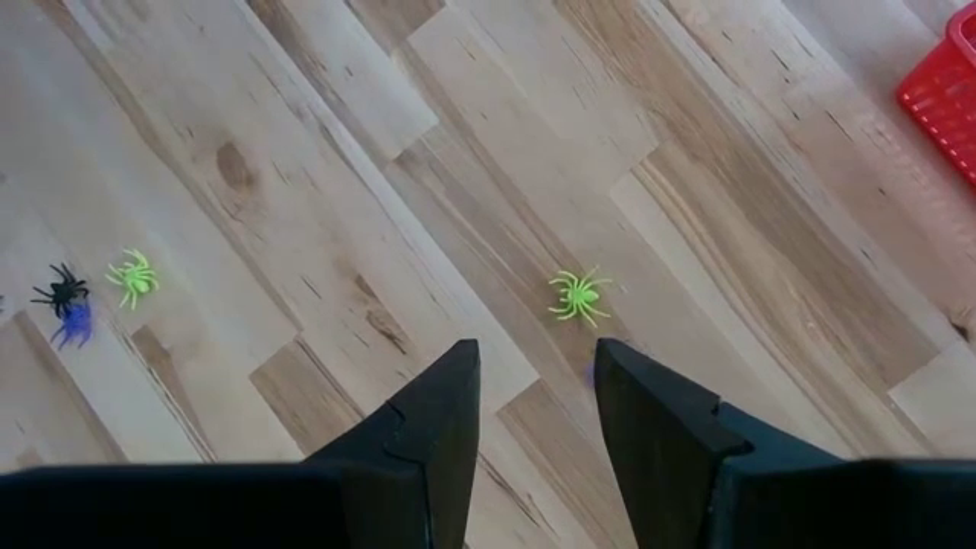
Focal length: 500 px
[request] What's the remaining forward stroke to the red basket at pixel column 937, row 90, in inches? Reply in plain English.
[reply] For the fingertips to be even with the red basket at pixel column 937, row 90, the arm must advance 5.7in.
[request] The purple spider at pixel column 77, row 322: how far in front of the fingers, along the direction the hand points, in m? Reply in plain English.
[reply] The gripper's remaining advance to be level with the purple spider at pixel column 77, row 322 is 0.168m.
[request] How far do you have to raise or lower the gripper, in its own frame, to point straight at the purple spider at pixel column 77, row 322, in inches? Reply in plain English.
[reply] In the gripper's frame, the vertical correction needed to align with the purple spider at pixel column 77, row 322 is 2.9in down.
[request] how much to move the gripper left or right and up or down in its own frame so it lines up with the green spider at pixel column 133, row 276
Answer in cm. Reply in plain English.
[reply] To line the gripper up with the green spider at pixel column 133, row 276 in its own frame, it should move 22.6cm left and 4.7cm down.
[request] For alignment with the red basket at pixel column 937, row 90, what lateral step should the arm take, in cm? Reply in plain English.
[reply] The lateral move that lines the hand up with the red basket at pixel column 937, row 90 is 19.0cm right.
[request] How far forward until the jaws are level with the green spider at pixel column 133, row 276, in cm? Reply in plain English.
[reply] To be level with the green spider at pixel column 133, row 276, the gripper must still advance 17.5cm.
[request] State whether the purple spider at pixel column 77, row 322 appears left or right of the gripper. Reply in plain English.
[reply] In the photo, the purple spider at pixel column 77, row 322 is found to the left of the gripper.
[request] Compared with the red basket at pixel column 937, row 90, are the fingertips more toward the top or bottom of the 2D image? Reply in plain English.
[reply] The fingertips are closer to the bottom edge than the red basket at pixel column 937, row 90.
